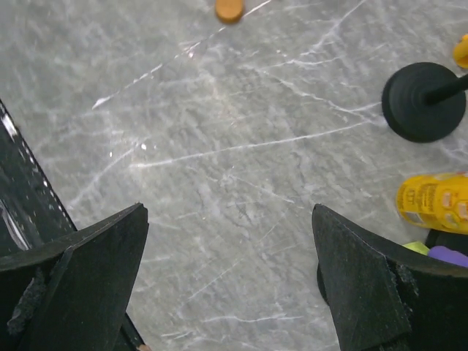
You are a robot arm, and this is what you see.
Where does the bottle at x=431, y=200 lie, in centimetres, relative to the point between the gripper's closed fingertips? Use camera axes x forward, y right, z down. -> 16.3, 21.7, 1.1
